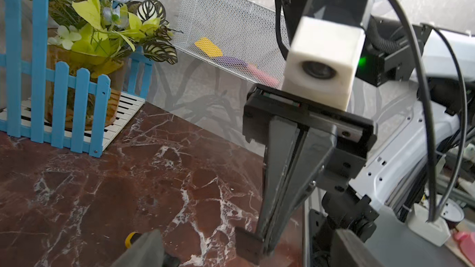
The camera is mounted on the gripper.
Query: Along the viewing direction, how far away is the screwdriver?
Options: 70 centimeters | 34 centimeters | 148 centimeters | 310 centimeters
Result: 34 centimeters
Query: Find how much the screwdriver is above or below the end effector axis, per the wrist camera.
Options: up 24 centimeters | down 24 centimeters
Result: down 24 centimeters
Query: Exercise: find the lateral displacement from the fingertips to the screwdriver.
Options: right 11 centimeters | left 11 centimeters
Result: left 11 centimeters
